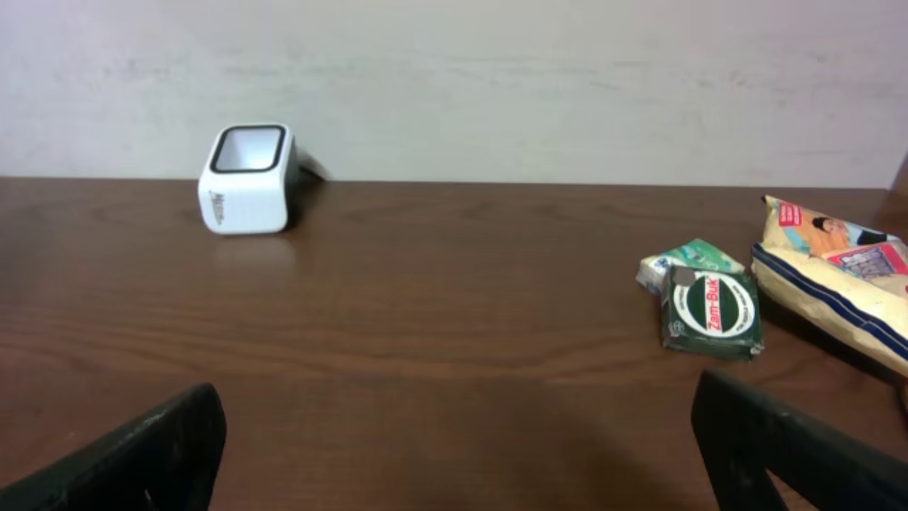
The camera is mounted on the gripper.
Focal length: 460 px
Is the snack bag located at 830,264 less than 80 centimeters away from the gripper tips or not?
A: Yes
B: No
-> A
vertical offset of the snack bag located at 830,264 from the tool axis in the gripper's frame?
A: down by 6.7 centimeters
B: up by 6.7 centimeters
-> A
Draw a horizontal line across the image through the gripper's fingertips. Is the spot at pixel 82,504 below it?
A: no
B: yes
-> B
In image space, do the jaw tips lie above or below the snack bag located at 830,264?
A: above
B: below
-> B
